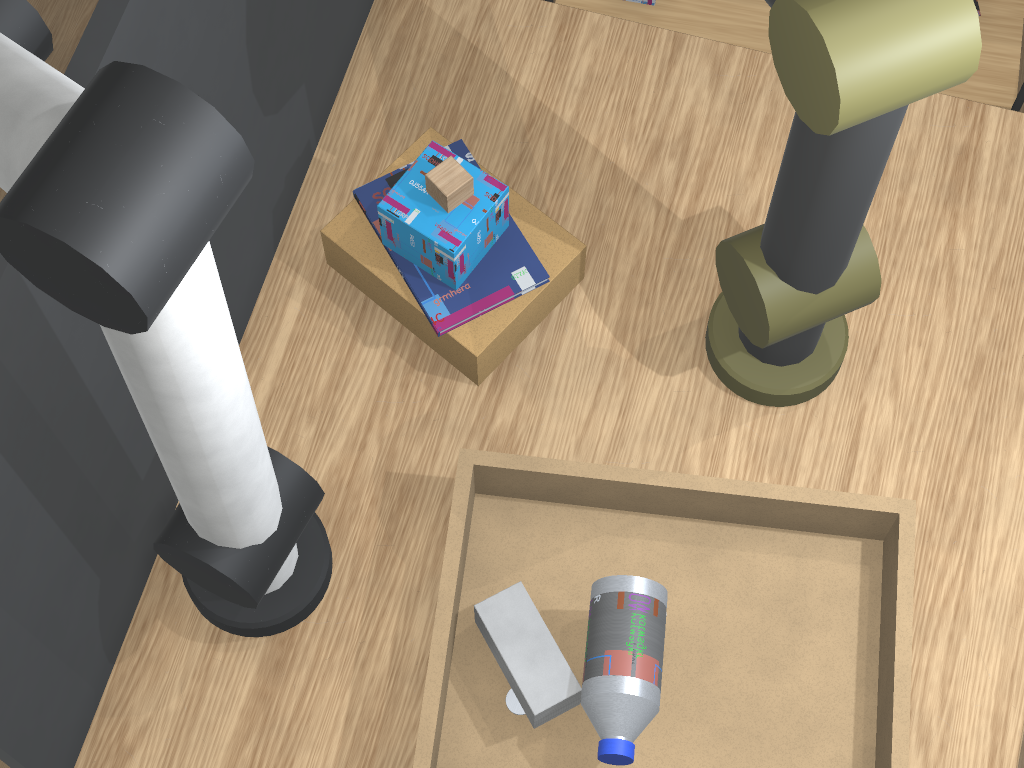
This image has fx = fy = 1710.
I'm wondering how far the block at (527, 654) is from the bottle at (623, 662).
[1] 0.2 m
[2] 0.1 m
[2]
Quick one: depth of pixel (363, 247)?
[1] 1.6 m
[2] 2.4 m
[1]
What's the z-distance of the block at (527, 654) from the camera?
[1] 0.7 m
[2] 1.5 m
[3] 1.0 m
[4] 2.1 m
[2]
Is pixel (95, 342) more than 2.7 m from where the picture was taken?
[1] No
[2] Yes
[1]
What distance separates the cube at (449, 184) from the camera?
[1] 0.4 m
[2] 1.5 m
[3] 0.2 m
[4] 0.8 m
[2]
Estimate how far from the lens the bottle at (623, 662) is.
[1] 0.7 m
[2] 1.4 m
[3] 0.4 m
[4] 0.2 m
[2]
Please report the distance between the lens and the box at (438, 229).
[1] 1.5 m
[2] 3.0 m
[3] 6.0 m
[1]
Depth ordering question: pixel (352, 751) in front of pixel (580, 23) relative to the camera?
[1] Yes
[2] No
[1]
